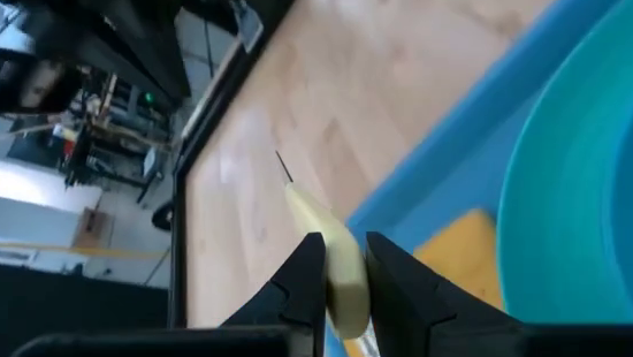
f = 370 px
Need depth of the point at (212, 129) from the camera.
a: 68.9 centimeters
b: 33.7 centimeters
c: 140.7 centimeters
=> a: 68.9 centimeters
So how far away from us is the point at (546, 15) in this picture?
a: 20.5 centimeters
b: 37.5 centimeters
=> a: 20.5 centimeters
Report the depth value at the point at (317, 336).
a: 14.4 centimeters
b: 6.6 centimeters
=> b: 6.6 centimeters
Estimate how far the point at (123, 192) lies from the point at (317, 336) in the physical scene.
a: 523.2 centimeters
b: 350.9 centimeters
=> a: 523.2 centimeters
Estimate the camera's range to the point at (40, 14).
a: 18.6 centimeters
b: 32.4 centimeters
=> a: 18.6 centimeters
What's the depth of the point at (412, 84) in this frame?
a: 15.3 centimeters
b: 30.6 centimeters
=> b: 30.6 centimeters
